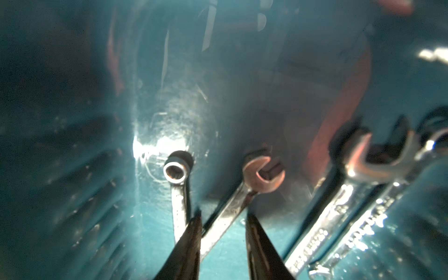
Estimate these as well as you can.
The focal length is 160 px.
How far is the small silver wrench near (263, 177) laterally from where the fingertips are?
2.0cm right.

